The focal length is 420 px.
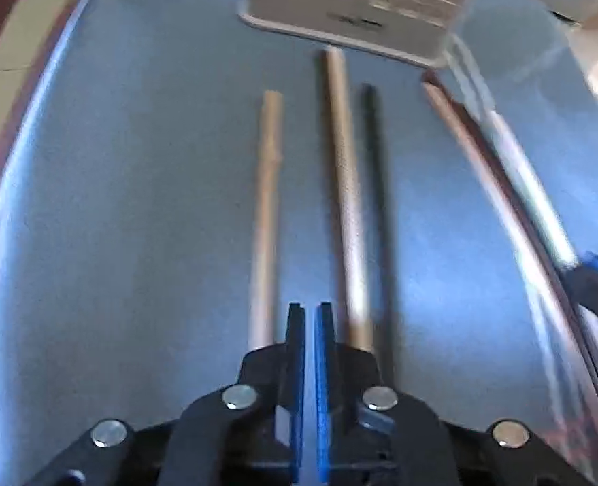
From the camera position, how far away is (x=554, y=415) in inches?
5.82

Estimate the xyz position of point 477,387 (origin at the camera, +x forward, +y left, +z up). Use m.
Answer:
(0.150, -0.071, -0.059)

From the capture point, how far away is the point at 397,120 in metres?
0.211

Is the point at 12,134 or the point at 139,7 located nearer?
the point at 12,134

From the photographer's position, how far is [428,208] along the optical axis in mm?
186

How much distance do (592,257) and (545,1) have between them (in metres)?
1.876

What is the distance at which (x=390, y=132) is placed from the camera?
0.205 metres

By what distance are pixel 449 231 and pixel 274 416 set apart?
0.435 ft

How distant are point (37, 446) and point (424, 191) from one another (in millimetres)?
191

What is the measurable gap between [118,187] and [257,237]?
0.200 ft

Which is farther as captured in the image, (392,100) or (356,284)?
(392,100)

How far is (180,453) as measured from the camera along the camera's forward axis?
0.210 feet

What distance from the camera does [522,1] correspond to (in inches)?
10.59

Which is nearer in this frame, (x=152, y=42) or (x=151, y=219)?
(x=151, y=219)

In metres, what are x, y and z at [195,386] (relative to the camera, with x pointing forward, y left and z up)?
(0.133, 0.035, -0.049)

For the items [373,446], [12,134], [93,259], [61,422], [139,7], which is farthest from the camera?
[139,7]

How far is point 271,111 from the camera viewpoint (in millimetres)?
196

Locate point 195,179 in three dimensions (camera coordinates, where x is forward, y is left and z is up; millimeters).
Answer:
(171, 44, 27)

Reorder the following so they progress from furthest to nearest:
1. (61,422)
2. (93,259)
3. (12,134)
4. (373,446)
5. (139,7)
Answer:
(139,7) → (12,134) → (93,259) → (61,422) → (373,446)

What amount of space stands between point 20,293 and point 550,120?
1.000ft

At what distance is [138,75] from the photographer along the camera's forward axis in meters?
0.186

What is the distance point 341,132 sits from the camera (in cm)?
19.5
